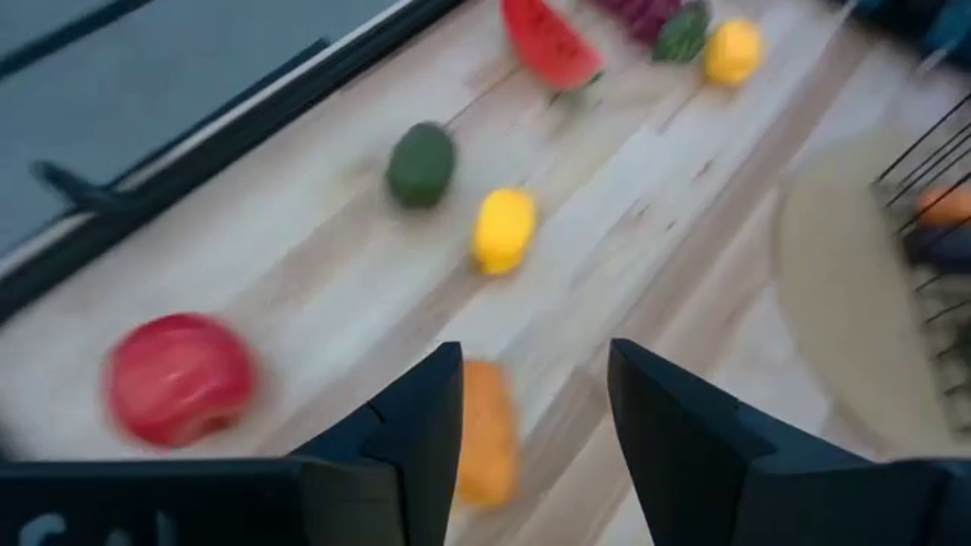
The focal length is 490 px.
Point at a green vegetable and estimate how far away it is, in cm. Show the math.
Pixel: (422, 156)
Endpoints: (407, 207), (435, 125)
Span in pixels = √((435 − 407)² + (207 − 125)²) = 87 px
Physical span ≈ 6.9 cm
Depth = focal length × physical span / span in pixels = 490 × 6.9 / 87 = 38.9 cm
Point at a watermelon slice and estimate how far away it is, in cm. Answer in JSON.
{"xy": [554, 50], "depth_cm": 44.2}
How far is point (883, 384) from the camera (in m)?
0.390
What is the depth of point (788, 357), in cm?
39.3
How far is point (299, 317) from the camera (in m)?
0.365
